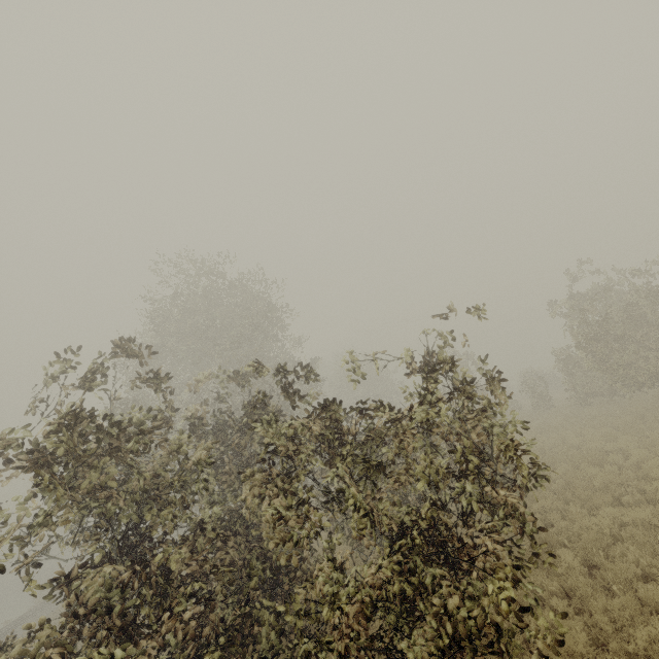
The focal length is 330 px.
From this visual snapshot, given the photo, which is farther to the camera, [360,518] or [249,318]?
[249,318]

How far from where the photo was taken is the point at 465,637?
3.64 metres

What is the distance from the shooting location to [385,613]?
4777 mm

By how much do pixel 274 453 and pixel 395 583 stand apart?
236 centimetres

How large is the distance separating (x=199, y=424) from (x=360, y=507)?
5.14 metres

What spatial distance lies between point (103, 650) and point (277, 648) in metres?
3.24

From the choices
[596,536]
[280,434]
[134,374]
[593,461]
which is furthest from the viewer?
[134,374]

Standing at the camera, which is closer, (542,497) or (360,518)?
(360,518)

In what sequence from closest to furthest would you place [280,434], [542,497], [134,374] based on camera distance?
[280,434], [542,497], [134,374]

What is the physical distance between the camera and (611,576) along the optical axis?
6191 millimetres

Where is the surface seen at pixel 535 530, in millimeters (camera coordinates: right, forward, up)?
(2893, 4617, -2821)

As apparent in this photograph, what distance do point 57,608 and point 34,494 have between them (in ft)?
114

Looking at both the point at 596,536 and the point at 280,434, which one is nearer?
the point at 280,434

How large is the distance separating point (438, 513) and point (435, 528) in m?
0.34

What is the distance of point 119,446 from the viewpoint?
5.30 meters

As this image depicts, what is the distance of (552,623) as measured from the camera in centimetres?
598

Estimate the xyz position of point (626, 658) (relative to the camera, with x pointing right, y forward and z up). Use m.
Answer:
(4.24, 4.70, -4.69)

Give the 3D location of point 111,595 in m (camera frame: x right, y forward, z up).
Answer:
(-2.91, 4.41, -3.56)

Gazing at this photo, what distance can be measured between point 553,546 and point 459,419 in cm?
603

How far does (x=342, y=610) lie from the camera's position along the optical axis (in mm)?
4039

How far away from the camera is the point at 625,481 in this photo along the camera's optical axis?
9.78 meters

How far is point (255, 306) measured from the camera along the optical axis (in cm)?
2031

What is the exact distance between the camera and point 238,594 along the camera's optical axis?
748 cm
